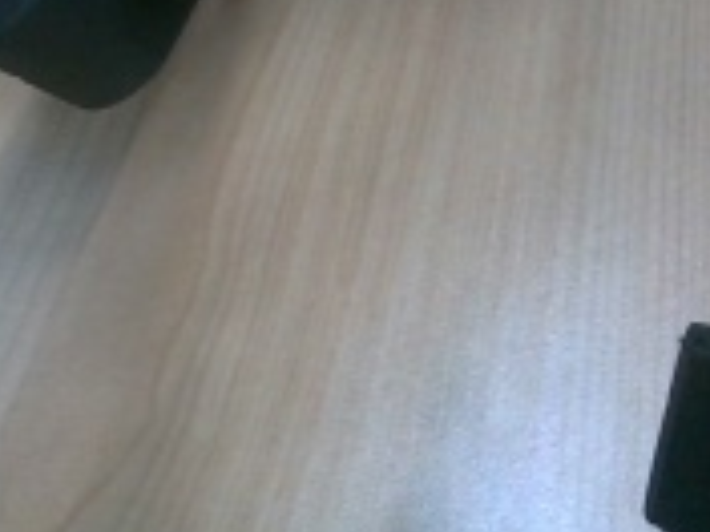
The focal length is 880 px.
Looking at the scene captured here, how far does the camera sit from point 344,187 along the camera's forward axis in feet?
0.562

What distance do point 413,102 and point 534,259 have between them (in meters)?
0.042

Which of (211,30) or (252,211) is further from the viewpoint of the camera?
(211,30)

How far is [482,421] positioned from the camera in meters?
0.150

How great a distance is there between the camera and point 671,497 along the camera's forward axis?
9.9 centimetres

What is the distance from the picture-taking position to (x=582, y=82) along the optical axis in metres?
0.197

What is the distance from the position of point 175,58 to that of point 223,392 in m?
0.077

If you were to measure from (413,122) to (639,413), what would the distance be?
0.069m

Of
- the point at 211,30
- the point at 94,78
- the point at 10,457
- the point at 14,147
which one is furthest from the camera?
the point at 211,30

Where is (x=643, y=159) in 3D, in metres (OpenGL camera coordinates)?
(0.054, 0.020, -0.188)

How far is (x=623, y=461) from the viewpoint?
15.1 cm

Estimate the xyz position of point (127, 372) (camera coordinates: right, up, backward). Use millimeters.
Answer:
(-38, -18, -142)

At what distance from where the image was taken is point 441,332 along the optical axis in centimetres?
15.8

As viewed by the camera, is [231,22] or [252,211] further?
[231,22]

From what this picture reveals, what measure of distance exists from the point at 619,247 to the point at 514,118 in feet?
0.111

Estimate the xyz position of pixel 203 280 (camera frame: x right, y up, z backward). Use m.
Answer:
(-0.027, -0.002, -0.154)

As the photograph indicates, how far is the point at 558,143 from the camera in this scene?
0.187 meters

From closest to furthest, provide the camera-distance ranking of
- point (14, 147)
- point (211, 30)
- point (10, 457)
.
point (10, 457)
point (14, 147)
point (211, 30)

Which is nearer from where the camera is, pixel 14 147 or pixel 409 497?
pixel 409 497

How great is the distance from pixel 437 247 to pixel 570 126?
4.3 centimetres

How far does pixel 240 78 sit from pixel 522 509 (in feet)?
0.327

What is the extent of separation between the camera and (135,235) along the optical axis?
15.7cm

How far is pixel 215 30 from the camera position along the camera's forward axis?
189 mm
